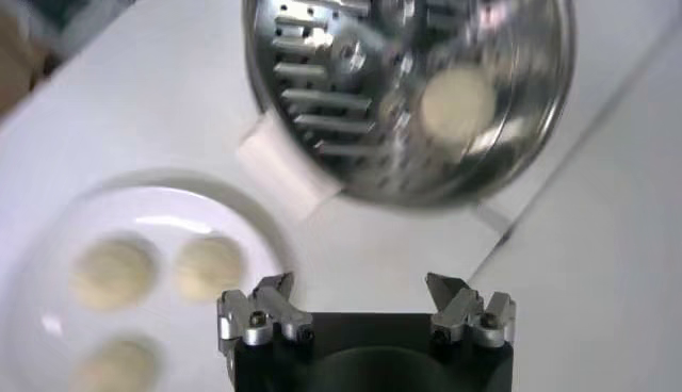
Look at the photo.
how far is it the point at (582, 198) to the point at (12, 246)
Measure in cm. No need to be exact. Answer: 79 cm
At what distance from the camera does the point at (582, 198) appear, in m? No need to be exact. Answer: 0.57 m
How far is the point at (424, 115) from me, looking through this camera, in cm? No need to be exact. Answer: 35 cm
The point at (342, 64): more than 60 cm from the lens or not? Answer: No
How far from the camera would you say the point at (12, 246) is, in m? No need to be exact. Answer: 0.40 m
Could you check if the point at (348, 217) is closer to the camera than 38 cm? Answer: No
